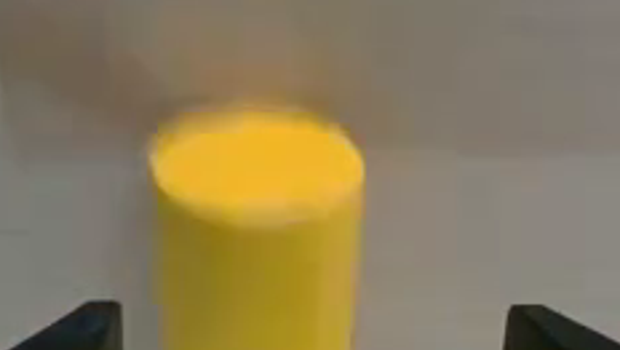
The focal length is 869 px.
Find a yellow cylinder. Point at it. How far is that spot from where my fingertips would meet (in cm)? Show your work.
Where the fingertips would meet: at (329, 346), depth ≈ 11.0 cm
Yellow cylinder: at (255, 309), depth ≈ 11.9 cm
Forward = object depth - fingertip depth = 11.9 - 11.0 = 0.9 cm
Right of the fingertips ≈ -0.9 cm
Down from the fingertips ≈ -0.3 cm
Distance = √(forward² + right² + down²) = √(0.9² + (-0.9)² + (-0.3)²) = 1.3 cm
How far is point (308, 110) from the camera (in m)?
0.13
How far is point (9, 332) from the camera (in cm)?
15.3
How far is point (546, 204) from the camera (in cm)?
14.6
